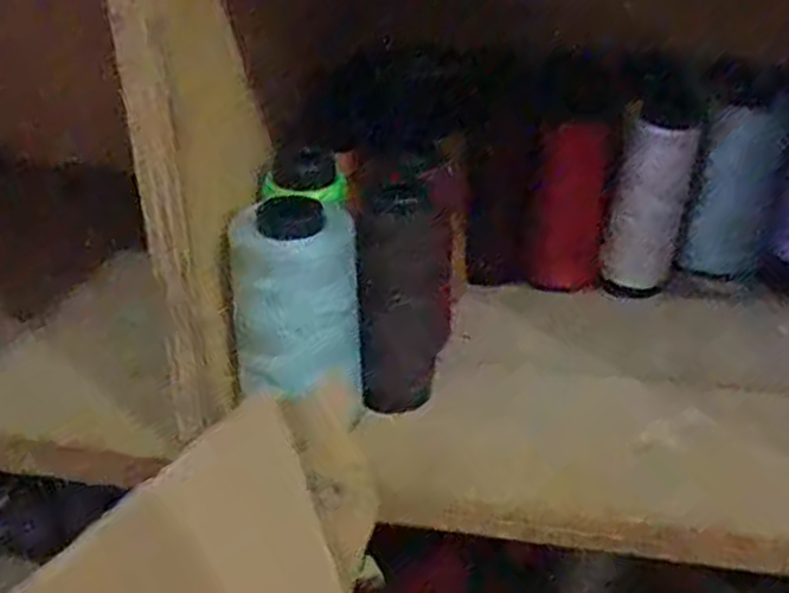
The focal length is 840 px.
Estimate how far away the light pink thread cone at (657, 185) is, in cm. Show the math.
Edge pixels: (675, 99), (628, 296)
Actual span ≈ 11.5 cm
Span in pixels = √((675 - 628)² + (296 - 99)²) = 203 px
Distance = focal length × actual span / span in pixels = 840 × 11.5 / 203 = 47.6 cm
